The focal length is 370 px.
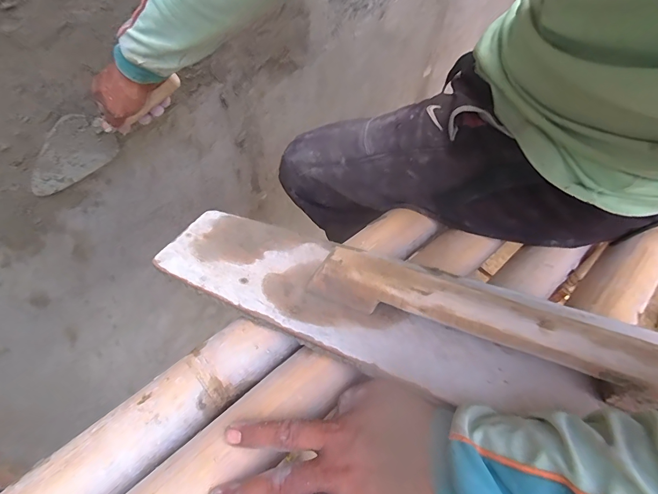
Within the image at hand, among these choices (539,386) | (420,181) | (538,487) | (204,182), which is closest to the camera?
(538,487)

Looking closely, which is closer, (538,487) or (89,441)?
(538,487)

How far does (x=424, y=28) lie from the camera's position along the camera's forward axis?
1334mm

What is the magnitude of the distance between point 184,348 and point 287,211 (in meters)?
0.543

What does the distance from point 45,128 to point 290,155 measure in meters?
0.373

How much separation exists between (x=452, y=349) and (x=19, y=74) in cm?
65.0

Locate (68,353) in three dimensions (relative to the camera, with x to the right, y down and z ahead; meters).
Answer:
(-0.603, 0.246, 0.854)

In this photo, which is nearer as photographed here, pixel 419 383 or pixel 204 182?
pixel 419 383

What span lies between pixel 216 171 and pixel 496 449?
827 mm

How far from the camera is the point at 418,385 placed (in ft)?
1.008

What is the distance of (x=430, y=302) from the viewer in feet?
1.023

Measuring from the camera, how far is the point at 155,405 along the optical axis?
312 mm

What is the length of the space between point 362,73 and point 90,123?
2.711 feet

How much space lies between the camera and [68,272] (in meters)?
0.737

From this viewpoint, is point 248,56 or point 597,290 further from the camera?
point 248,56

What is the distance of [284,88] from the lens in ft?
3.026

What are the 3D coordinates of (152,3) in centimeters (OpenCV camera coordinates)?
(-19.3, -26.5, 40.2)

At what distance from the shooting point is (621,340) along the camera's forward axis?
0.919 ft

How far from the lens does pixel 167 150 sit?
75.8cm

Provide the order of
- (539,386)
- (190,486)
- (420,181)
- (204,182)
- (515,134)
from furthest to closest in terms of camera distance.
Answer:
1. (204,182)
2. (420,181)
3. (515,134)
4. (539,386)
5. (190,486)

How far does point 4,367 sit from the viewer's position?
73.5 centimetres

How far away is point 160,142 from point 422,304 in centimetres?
64.5

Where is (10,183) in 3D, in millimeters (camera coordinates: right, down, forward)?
(-490, -98, 567)
